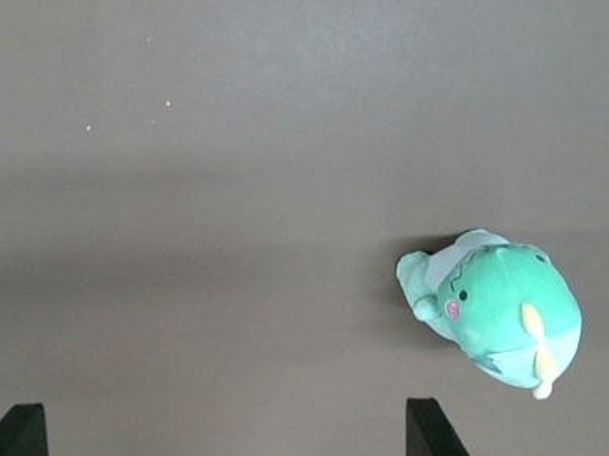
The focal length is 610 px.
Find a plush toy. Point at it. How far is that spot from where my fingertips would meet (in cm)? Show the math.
Where the fingertips would meet: pixel (227, 412), depth ≈ 16.4 cm
Plush toy: pixel (493, 294), depth ≈ 46.2 cm
Ahead = object depth - fingertip depth = 46.2 - 16.4 = 29.8 cm
Right of the fingertips ≈ 18.2 cm
Down from the fingertips ≈ 1.9 cm
Straight-line distance = √(ahead² + right² + down²) = √(29.8² + 18.2² + 1.9²) = 35.0 cm
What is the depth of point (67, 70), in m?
0.589
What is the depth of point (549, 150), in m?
0.617
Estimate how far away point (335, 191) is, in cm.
61.7
